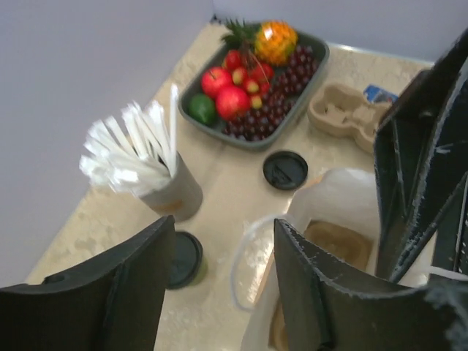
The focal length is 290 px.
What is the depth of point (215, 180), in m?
0.62
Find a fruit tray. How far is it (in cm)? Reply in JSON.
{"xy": [287, 109], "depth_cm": 63.0}
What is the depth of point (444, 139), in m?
0.10
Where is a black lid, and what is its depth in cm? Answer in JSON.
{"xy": [285, 168], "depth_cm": 59.8}
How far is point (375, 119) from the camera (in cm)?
57.3
